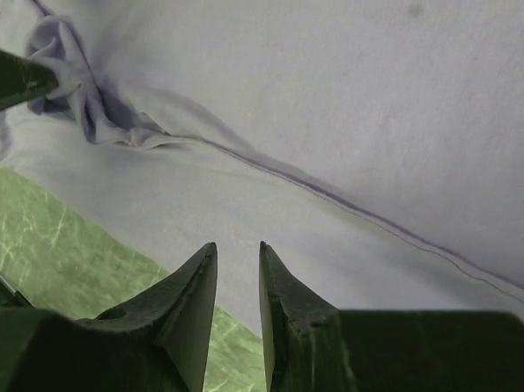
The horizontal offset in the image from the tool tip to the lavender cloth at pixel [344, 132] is 5.5 centimeters right.
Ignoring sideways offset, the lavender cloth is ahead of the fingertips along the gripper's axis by 6.7 centimeters.
